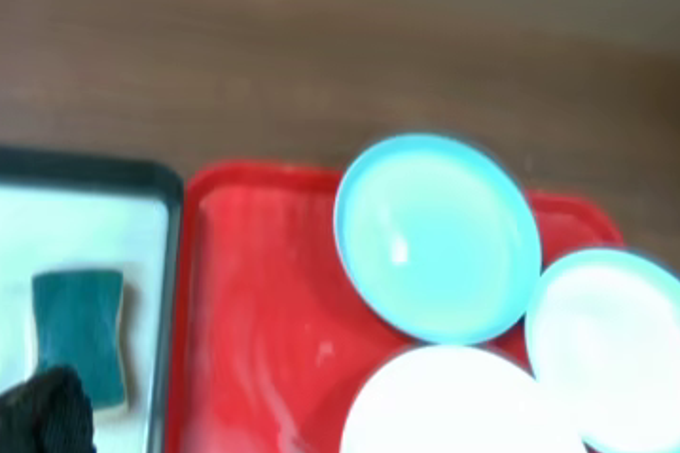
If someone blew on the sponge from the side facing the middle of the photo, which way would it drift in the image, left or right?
left
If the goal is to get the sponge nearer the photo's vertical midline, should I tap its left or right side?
left
